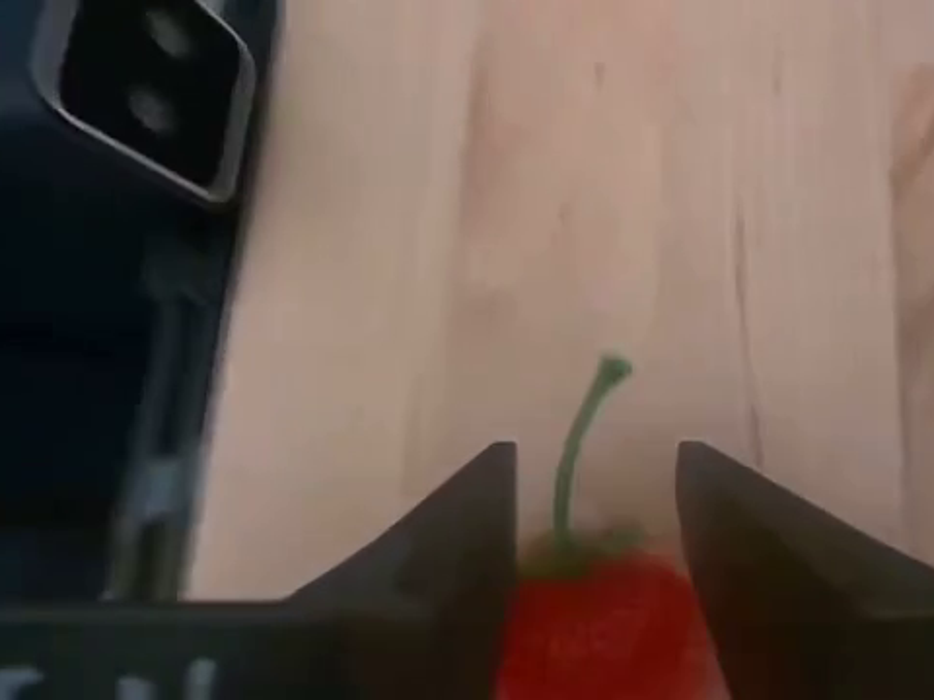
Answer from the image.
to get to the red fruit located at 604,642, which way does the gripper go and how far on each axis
Left 0.00 meters, then down 0.03 meters, then back 0.01 meters
